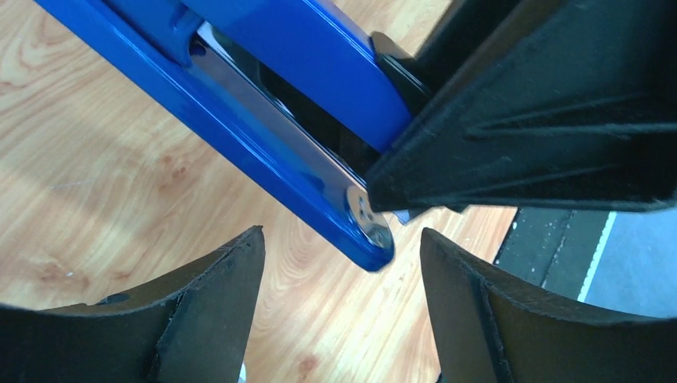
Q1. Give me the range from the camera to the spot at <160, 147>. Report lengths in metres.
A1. I'd say 0.226 metres.

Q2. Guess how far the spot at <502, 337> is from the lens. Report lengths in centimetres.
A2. It's roughly 7.4 centimetres from the lens.

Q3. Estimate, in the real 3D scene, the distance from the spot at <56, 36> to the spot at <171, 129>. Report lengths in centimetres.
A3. Around 8.2 centimetres.

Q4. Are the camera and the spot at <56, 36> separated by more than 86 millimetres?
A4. yes

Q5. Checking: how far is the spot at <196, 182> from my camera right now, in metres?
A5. That's 0.233 metres.

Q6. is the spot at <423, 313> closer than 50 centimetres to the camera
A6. yes

